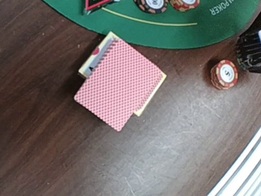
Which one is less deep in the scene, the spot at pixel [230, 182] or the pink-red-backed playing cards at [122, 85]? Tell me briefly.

Should be the pink-red-backed playing cards at [122, 85].

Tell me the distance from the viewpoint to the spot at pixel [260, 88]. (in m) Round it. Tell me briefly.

Somewhere near 0.36 metres.

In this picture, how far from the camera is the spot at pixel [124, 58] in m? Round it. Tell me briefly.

I'd say 0.27 metres.

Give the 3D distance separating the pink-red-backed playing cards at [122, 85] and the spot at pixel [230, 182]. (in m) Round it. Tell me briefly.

Around 0.23 metres.

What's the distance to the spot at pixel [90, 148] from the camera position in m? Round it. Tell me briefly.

Approximately 0.29 metres.

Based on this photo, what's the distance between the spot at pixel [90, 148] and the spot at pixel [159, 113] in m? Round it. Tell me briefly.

The distance is about 0.10 metres.

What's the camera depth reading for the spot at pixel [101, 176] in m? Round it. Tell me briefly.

About 0.29 metres from the camera.

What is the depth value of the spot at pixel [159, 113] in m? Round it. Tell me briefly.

0.31 metres, roughly.

